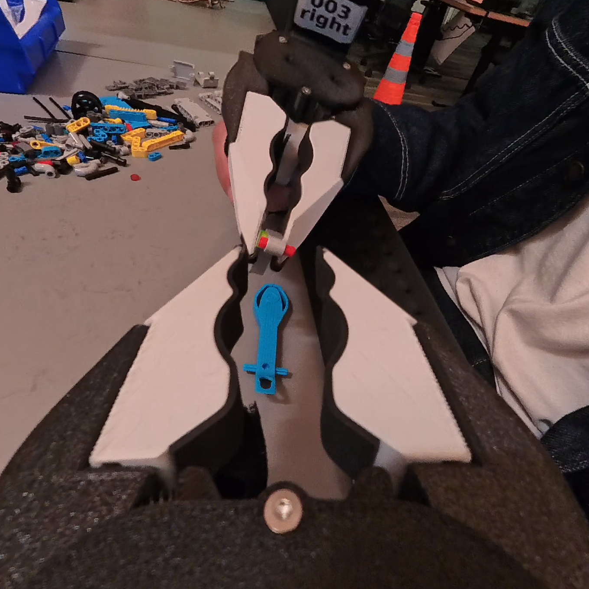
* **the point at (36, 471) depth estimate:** 2.4 in
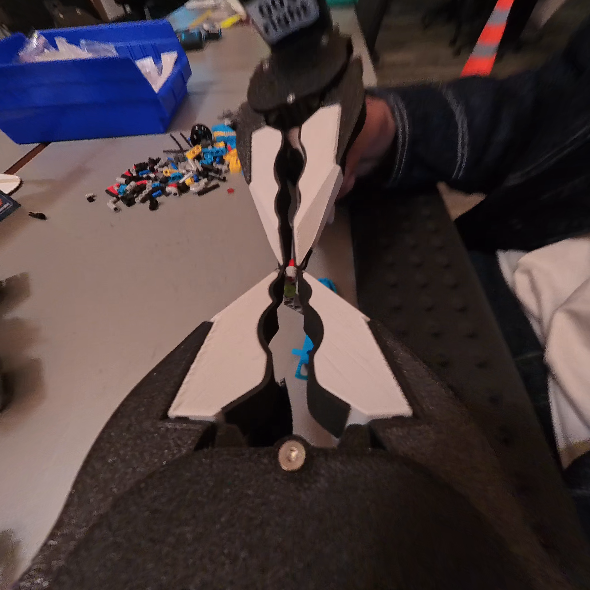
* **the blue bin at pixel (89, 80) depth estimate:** 13.9 in
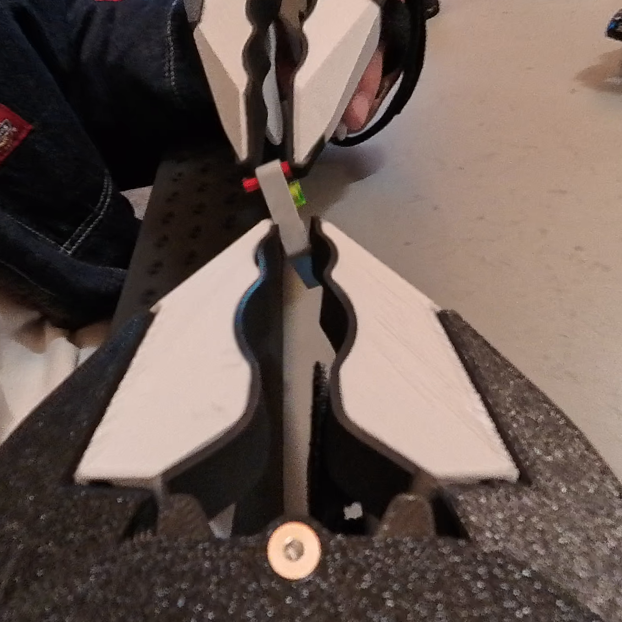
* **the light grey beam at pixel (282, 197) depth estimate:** 5.2 in
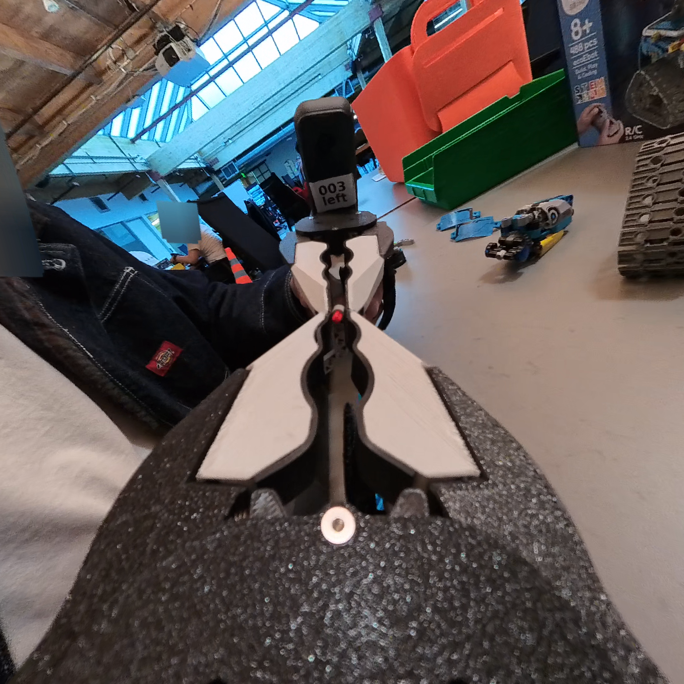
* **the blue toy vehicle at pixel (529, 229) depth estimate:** 11.4 in
